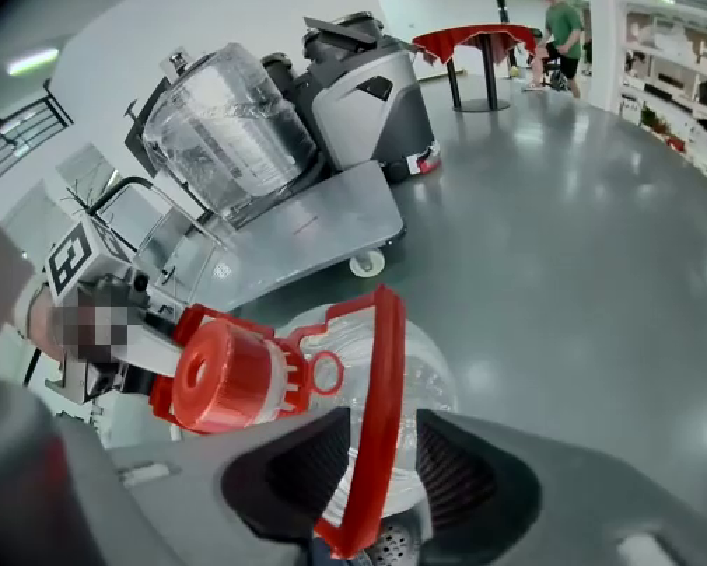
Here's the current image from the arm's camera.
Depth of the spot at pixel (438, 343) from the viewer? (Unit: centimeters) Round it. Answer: Roughly 54 cm from the viewpoint.
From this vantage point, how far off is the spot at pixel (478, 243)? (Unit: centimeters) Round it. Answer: It's 68 cm away.
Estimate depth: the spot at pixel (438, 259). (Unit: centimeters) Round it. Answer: I'd say 71 cm.
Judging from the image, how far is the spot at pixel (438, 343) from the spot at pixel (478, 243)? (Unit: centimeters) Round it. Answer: Looks like 40 cm.
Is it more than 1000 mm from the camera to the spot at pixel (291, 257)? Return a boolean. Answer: False
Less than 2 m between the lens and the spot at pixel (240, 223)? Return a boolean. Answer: True
